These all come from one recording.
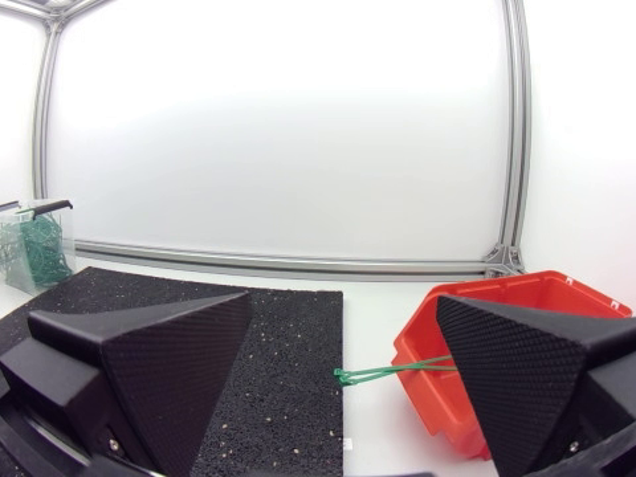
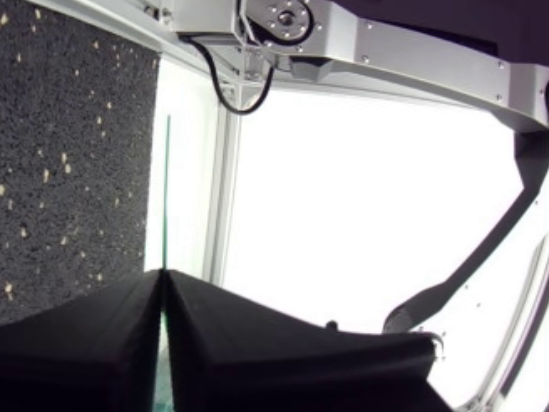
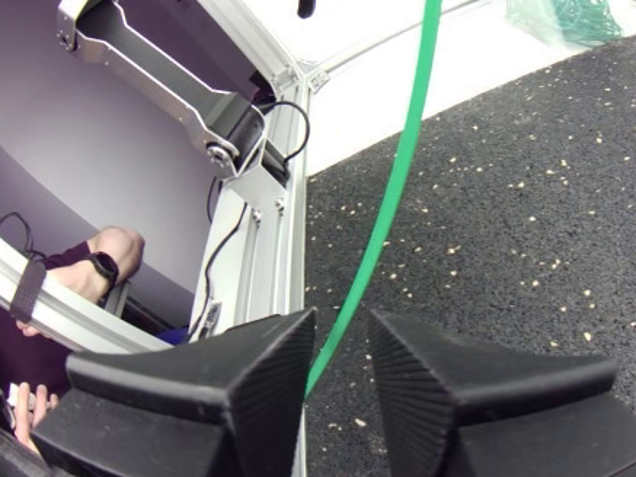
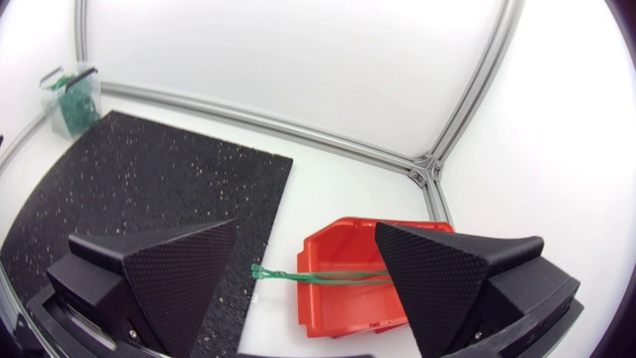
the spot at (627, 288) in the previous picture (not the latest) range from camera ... 6.1 inches.
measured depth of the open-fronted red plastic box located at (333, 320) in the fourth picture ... 11.0 inches.
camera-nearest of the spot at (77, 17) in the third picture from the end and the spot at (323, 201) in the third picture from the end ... The spot at (77, 17) in the third picture from the end.
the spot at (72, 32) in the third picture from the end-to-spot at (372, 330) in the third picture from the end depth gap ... 24.0 inches.
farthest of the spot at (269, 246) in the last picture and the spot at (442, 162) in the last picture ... The spot at (442, 162) in the last picture.
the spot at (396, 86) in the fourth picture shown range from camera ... 19.2 inches.
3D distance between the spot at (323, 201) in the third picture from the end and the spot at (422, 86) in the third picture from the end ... 18.0 inches.
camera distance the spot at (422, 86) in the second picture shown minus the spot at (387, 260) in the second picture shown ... -18.3 inches.
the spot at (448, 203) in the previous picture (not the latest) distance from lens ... 11.8 inches.
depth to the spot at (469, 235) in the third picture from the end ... 29.4 inches.
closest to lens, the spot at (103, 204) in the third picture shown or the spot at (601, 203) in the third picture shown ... The spot at (601, 203) in the third picture shown.
